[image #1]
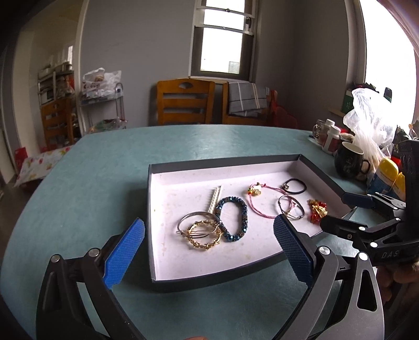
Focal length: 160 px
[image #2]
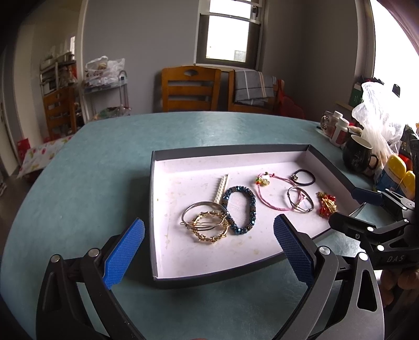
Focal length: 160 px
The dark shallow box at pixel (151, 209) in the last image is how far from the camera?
13.9cm
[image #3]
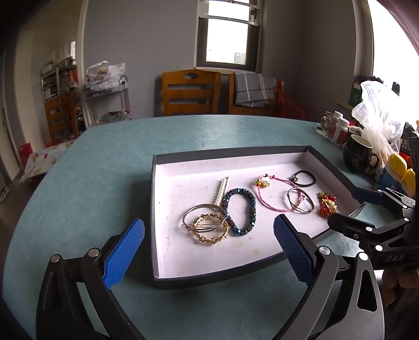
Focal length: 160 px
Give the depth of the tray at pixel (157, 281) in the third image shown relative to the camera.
9.1cm
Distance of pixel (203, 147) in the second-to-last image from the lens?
23.1cm
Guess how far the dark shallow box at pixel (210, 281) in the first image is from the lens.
11.7cm
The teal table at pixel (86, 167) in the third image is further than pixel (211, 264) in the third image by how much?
11.5cm
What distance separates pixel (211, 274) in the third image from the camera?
9.8cm
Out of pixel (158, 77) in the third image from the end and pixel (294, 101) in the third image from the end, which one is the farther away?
Pixel (294, 101) in the third image from the end
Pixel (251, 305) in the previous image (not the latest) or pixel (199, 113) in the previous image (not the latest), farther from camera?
Pixel (199, 113) in the previous image (not the latest)
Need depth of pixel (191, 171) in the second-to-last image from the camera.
24.4cm
